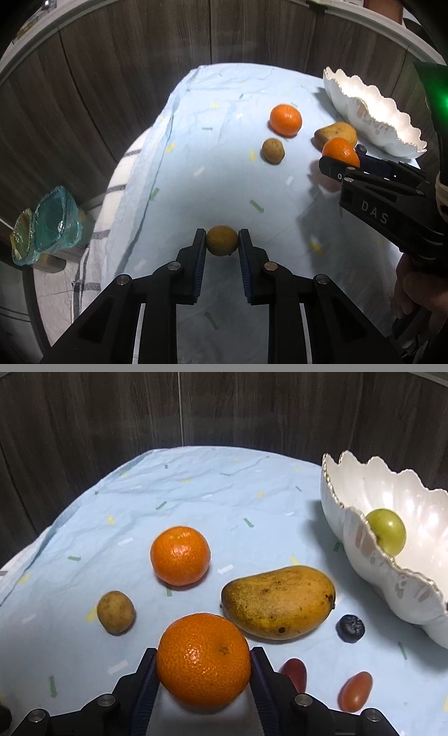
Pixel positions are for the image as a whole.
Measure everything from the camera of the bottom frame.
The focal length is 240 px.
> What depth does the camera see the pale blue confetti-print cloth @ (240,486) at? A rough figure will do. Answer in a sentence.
The range from the camera to the pale blue confetti-print cloth @ (240,486) is 0.31 m.
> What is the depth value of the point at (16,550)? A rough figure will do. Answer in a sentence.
The scene depth at the point at (16,550) is 0.48 m.
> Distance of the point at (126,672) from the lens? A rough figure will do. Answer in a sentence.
From where the picture was taken, the point at (126,672) is about 0.13 m away.
